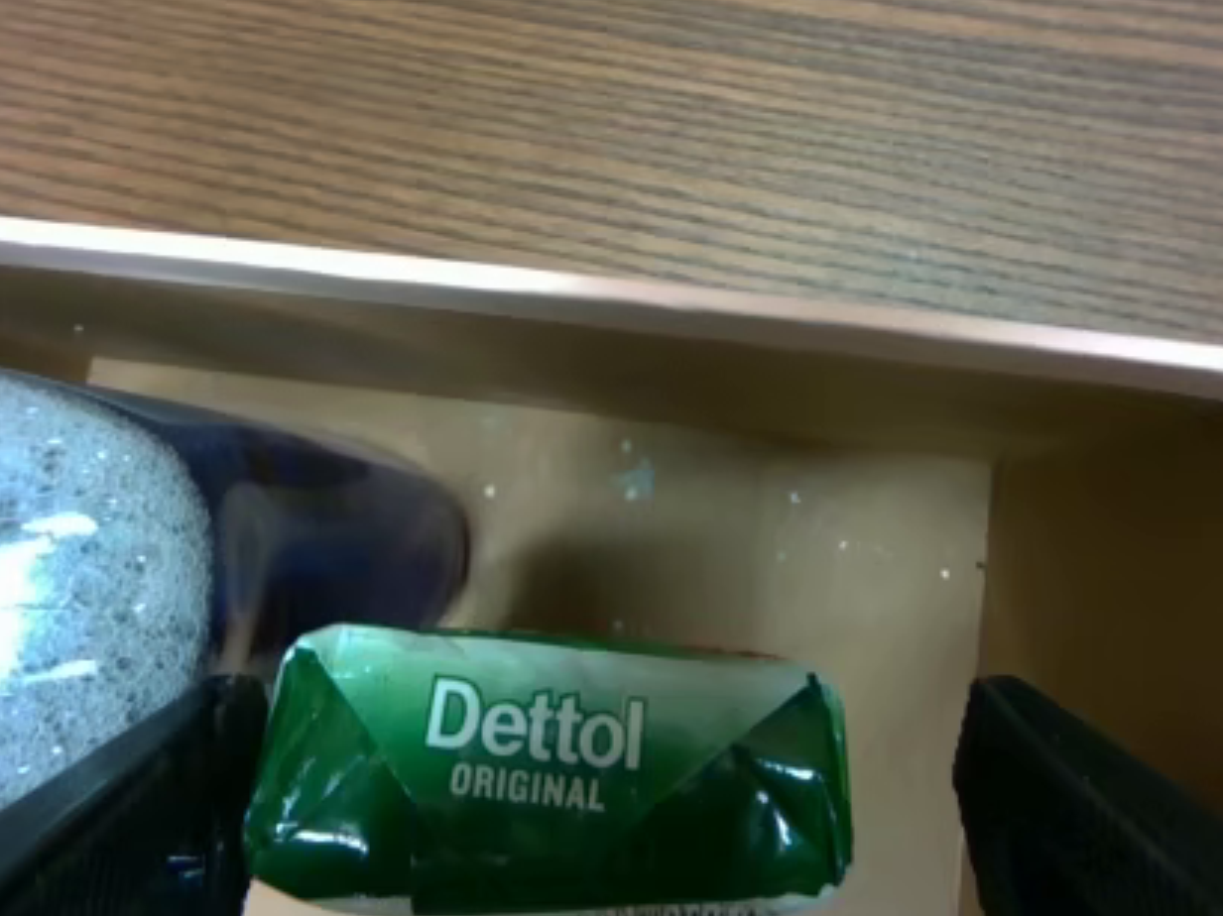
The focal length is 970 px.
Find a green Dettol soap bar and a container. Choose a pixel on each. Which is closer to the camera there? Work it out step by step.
Green Dettol soap bar: at (510, 774), depth: about 8.0 cm
Container: at (915, 501), depth: about 17.8 cm
Comparison: 8.0 < 17.8
Closer: green Dettol soap bar
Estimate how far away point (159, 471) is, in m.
0.095
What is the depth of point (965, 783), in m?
0.094
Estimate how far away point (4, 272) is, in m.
0.103
